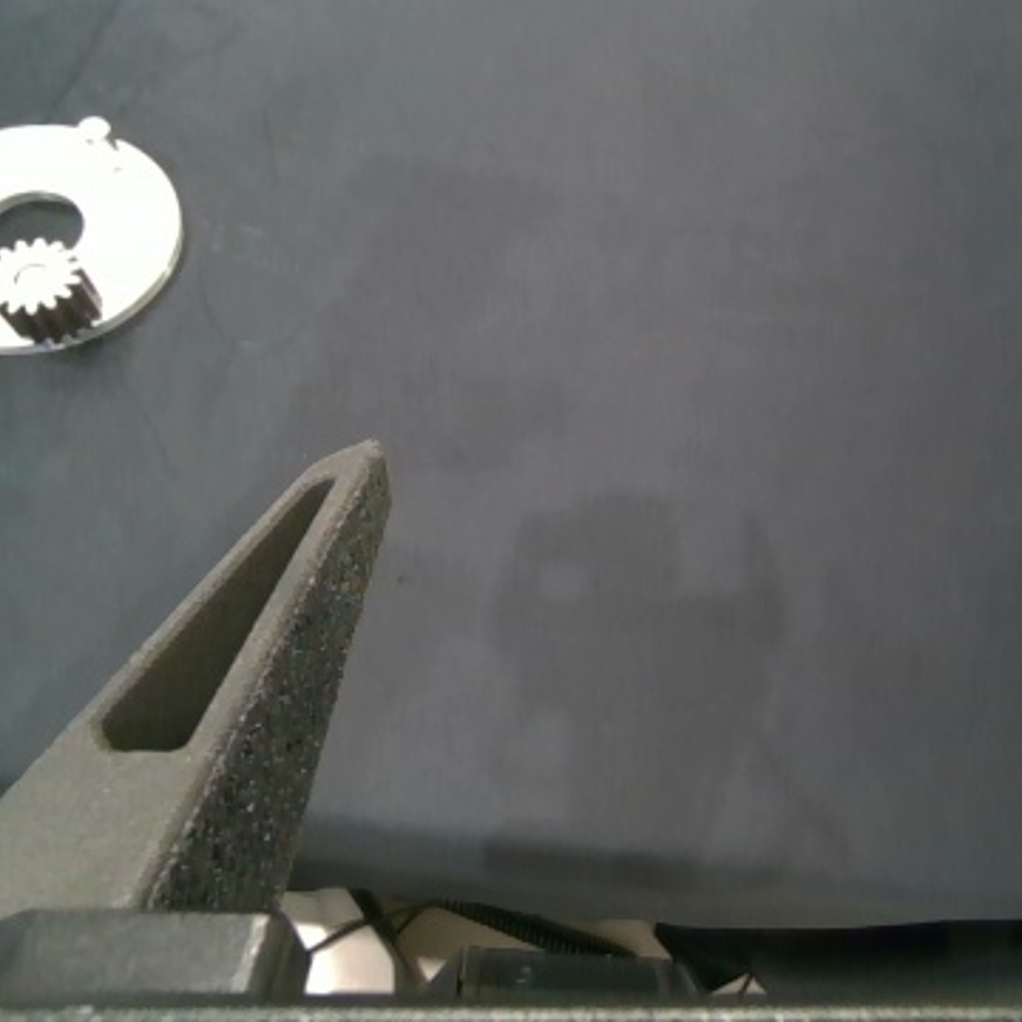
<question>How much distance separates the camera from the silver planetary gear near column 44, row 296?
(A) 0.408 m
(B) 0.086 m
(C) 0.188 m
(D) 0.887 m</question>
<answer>(A) 0.408 m</answer>
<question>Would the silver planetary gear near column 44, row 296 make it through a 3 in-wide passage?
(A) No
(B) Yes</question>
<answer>(B) Yes</answer>
